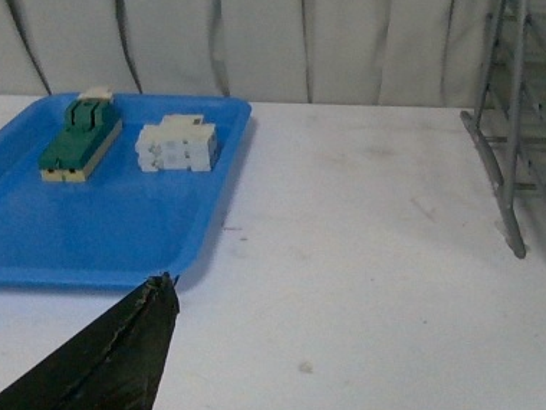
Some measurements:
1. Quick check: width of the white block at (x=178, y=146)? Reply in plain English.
Around 0.083 m, I'd say.
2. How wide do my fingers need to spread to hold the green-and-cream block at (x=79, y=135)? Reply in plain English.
Something like 0.054 m.
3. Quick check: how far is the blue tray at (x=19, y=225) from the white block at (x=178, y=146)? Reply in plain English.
Best guess: 0.169 m.
